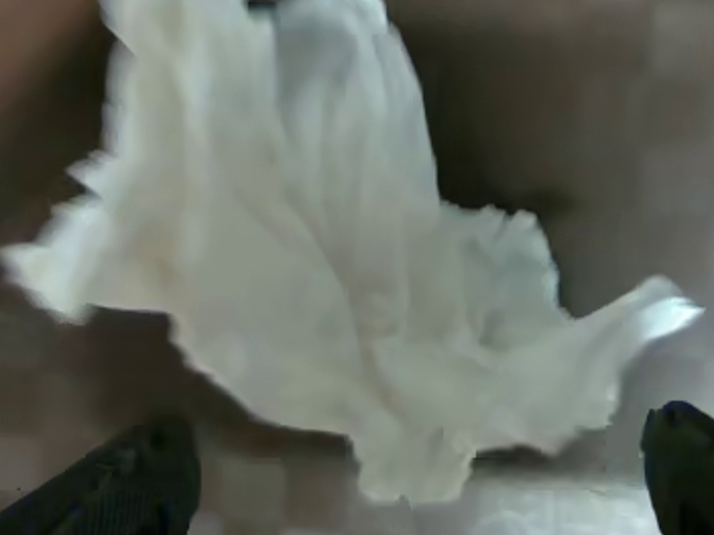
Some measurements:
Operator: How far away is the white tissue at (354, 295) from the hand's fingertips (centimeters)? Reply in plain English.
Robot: Right now, the white tissue at (354, 295) is 2.3 cm from the gripper tips.
